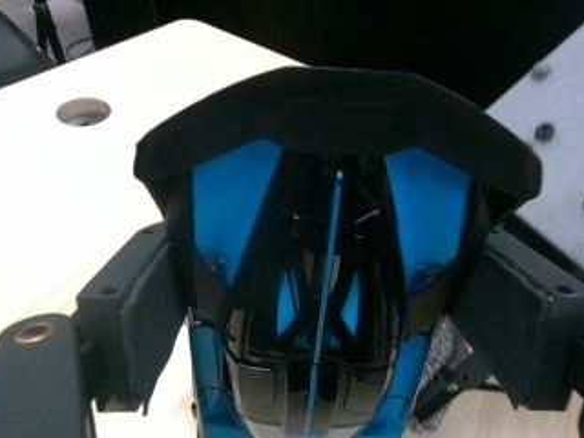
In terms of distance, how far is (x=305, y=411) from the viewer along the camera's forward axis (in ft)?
0.296

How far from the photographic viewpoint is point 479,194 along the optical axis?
2.87 inches

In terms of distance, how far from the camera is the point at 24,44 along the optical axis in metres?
0.906

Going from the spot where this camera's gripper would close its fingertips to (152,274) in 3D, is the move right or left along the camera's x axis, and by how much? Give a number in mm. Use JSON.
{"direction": "left", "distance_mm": 32}

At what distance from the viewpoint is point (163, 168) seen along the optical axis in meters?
0.071

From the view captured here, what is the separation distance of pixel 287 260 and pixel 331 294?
0.038ft

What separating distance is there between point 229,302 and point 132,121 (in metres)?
0.348

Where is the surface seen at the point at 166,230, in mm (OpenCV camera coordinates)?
(-26, 2, 81)

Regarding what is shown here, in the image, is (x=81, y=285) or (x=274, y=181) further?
(x=81, y=285)

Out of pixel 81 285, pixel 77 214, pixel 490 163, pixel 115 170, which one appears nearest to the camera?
pixel 490 163

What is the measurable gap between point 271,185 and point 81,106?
397 millimetres

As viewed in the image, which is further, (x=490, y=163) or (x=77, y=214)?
(x=77, y=214)

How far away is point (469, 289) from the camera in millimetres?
85

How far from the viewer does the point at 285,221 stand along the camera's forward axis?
0.254 feet

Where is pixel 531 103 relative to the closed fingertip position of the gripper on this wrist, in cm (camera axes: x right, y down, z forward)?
(6.6, -4.2, 0.7)

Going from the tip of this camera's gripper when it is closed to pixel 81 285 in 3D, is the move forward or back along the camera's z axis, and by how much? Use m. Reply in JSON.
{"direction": "forward", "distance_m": 0.143}

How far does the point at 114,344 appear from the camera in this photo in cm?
6.6

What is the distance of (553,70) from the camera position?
0.120 meters

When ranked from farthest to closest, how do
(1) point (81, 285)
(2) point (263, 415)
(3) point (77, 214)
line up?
(3) point (77, 214), (1) point (81, 285), (2) point (263, 415)

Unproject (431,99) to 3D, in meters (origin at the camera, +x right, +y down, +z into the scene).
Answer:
(0.022, -0.019, 0.062)

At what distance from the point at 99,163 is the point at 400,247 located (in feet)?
1.060

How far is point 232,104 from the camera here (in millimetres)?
65

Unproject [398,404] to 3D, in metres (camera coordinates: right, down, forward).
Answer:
(0.025, 0.044, 0.095)

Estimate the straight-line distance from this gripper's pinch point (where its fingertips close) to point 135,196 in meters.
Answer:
0.244

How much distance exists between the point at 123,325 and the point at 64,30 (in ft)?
5.637

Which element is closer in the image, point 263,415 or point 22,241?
point 263,415

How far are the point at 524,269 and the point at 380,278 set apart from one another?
2.5 centimetres
